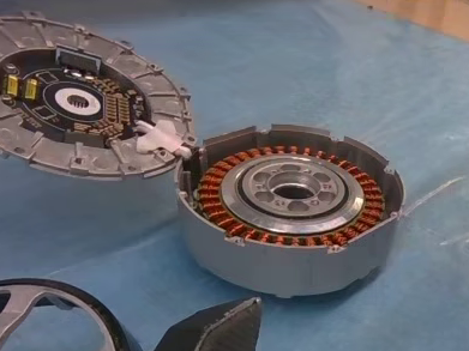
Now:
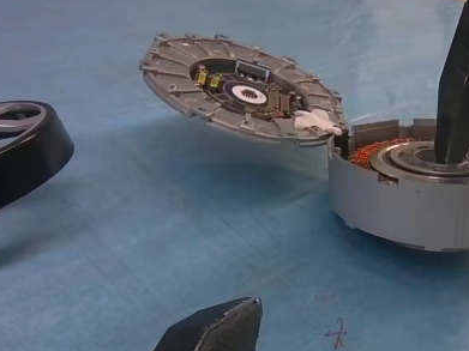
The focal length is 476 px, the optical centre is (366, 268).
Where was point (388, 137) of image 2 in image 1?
moved
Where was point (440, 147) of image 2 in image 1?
moved
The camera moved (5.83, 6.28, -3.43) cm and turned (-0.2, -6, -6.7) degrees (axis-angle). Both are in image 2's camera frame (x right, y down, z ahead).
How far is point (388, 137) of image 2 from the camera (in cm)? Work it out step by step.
Match in image 1: it moved, so can't triangulate
Depth by eye ≈ 21.3 cm
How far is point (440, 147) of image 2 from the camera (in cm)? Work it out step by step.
Match in image 1: it moved, so can't triangulate
Depth by eye ≈ 19.5 cm
